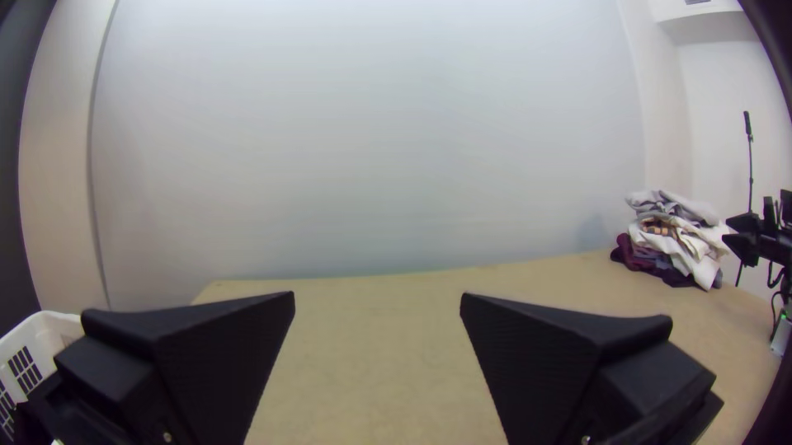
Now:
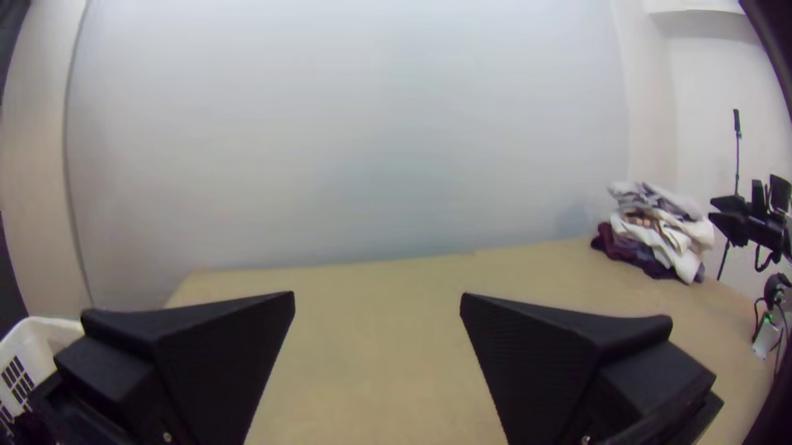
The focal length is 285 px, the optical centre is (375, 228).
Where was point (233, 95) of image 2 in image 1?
[256, 106]
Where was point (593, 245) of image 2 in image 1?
[613, 257]
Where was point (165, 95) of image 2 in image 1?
[188, 103]
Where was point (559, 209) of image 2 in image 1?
[578, 222]
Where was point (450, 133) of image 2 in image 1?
[469, 146]
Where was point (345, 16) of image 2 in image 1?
[364, 30]
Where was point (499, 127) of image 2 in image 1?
[517, 140]
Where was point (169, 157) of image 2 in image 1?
[191, 165]
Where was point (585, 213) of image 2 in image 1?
[604, 226]
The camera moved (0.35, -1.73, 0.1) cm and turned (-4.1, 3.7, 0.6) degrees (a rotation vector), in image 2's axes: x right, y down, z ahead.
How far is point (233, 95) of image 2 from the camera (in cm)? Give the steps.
In image 1: (256, 106)
Lens distortion: too large to triangulate
Depth by eye ≈ 45.9 cm
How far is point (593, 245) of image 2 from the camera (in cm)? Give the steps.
In image 1: (613, 257)
Lens distortion: too large to triangulate
Depth by eye ≈ 61.0 cm
